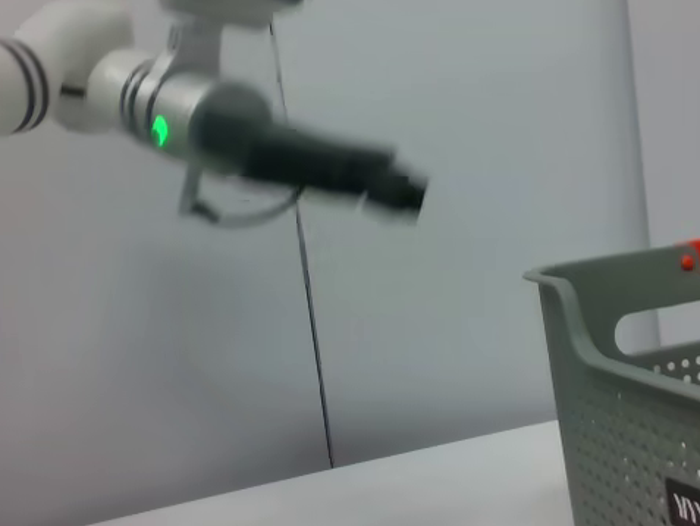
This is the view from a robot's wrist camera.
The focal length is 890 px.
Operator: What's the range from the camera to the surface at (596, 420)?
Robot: roughly 46.1 cm
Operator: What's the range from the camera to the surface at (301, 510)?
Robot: roughly 72.8 cm
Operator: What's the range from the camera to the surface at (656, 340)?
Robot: roughly 94.6 cm
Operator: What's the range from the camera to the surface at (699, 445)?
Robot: roughly 38.0 cm
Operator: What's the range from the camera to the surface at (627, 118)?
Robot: roughly 91.4 cm
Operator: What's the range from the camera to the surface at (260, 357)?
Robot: roughly 86.5 cm
